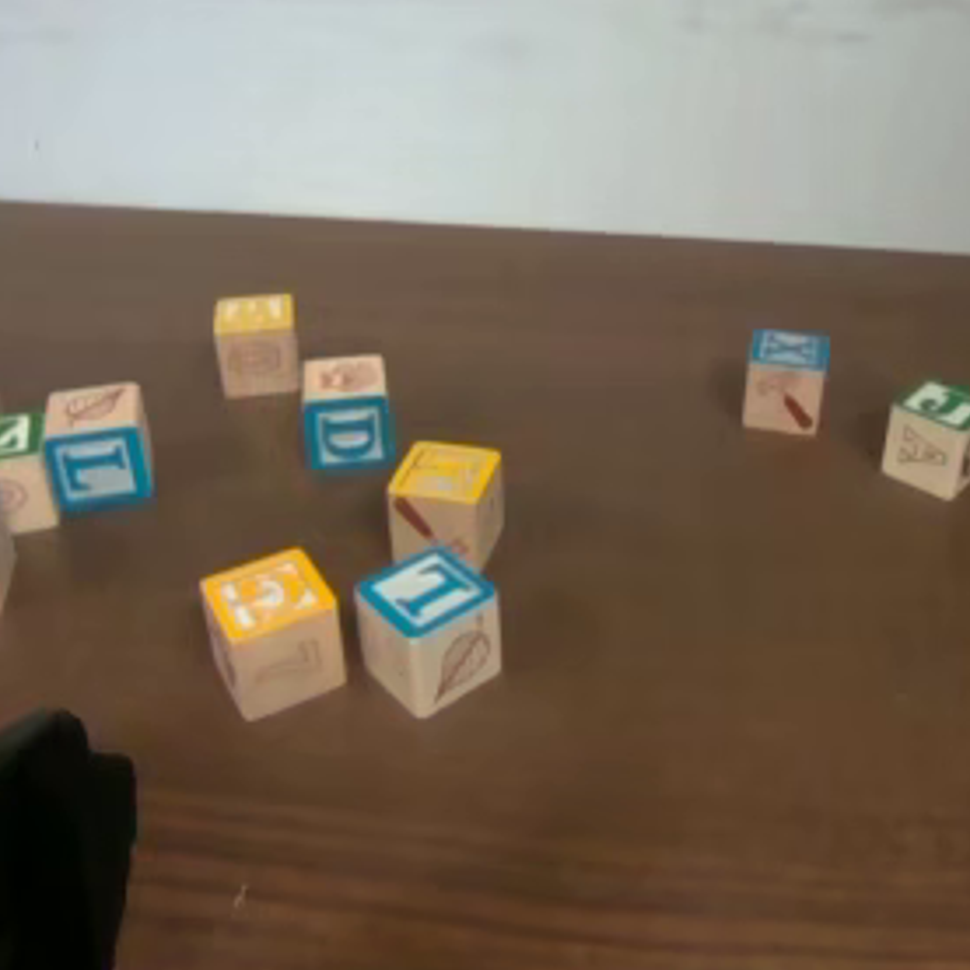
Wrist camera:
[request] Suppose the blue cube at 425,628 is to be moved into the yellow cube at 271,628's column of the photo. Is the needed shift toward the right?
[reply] no
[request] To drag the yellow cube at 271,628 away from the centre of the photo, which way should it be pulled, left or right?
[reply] left
